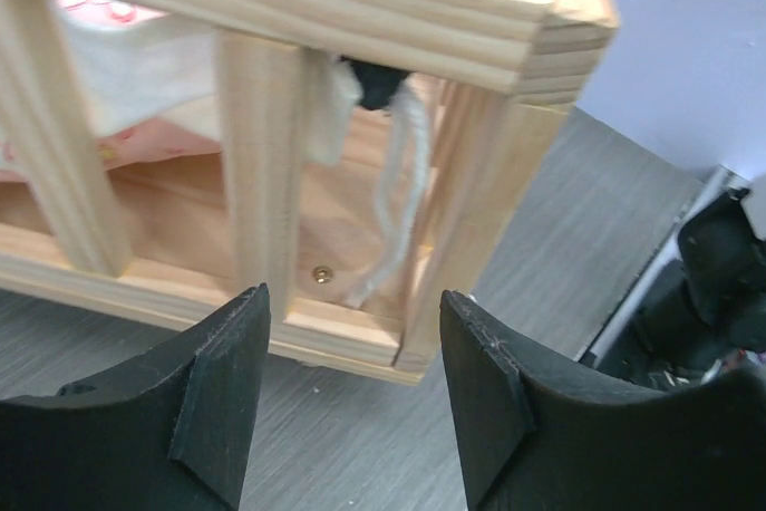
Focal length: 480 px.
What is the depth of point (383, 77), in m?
0.135
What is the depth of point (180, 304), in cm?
25.0
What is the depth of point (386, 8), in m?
0.117
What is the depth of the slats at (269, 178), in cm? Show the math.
Actual size ≈ 2.7 cm
Opposite edges: (225, 177), (300, 179)
Apparent size = sqrt((300 - 225)^2 + (179 - 177)^2) = 75 px
Distance from the camera = focal length * actual size / apparent size = 480 * 2.7 / 75 = 17.3 cm
